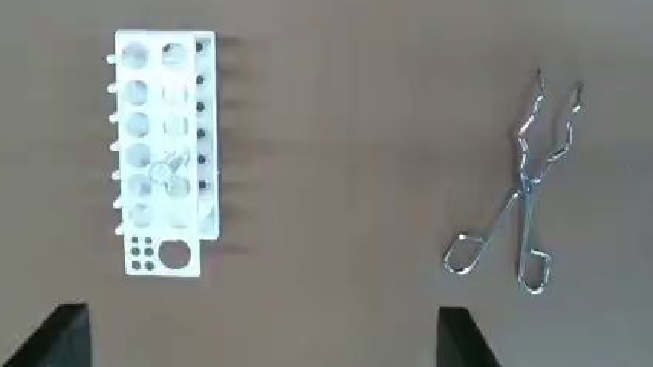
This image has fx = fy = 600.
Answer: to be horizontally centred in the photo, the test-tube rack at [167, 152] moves right.
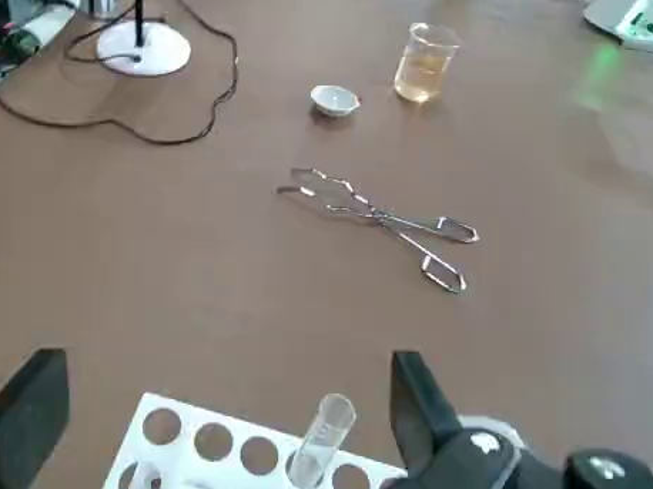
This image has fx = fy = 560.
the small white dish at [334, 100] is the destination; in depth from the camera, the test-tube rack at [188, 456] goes farther
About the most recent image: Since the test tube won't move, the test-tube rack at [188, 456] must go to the right in the image to meet it.
